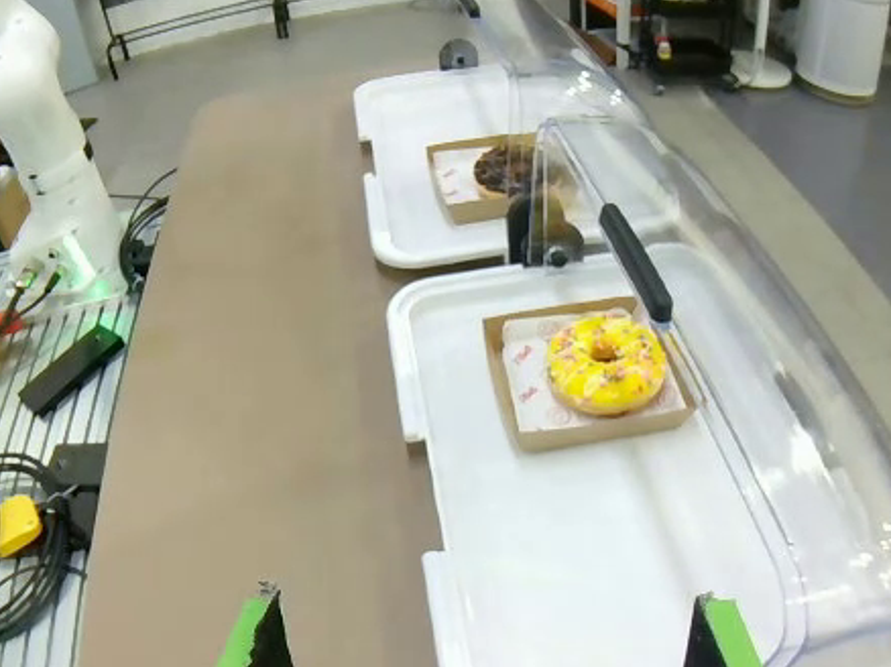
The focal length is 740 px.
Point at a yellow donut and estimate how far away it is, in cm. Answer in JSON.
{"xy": [605, 358], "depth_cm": 56.4}
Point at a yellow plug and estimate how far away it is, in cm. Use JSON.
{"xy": [17, 521], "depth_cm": 67.4}
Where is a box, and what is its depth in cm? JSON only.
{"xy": [641, 423], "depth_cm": 53.1}
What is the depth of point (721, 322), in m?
0.36
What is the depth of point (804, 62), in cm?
285.4
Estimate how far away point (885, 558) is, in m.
0.28
